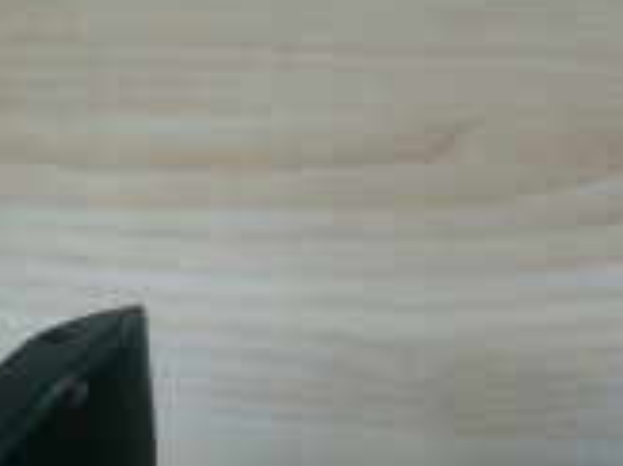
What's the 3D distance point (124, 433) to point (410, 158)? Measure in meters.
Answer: 0.136
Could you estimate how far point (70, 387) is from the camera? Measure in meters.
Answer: 0.077
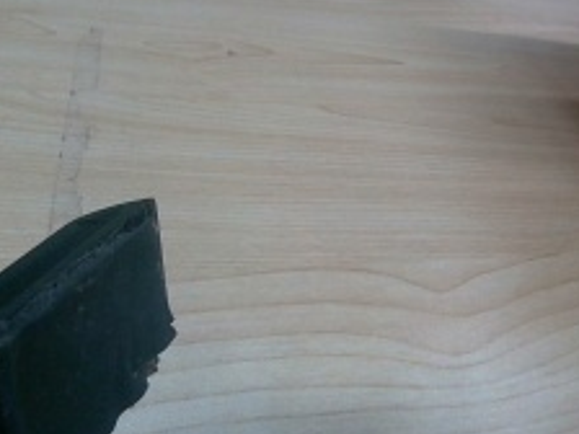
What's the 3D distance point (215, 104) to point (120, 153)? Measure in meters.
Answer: 0.051
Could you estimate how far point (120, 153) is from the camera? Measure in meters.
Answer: 0.220
